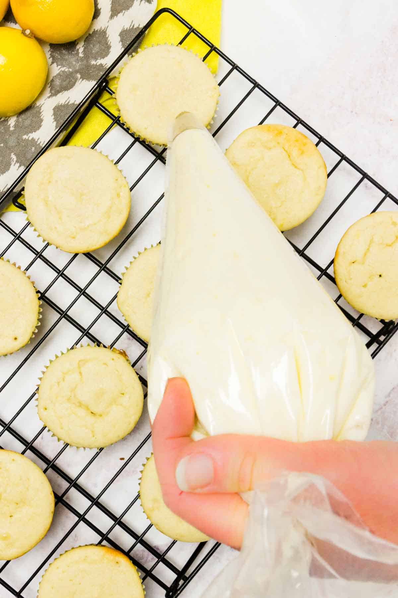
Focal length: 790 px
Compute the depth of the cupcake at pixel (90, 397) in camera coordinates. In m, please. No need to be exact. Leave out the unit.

0.50

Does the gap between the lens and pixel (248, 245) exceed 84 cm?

no

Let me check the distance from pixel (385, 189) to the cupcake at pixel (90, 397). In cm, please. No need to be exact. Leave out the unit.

24

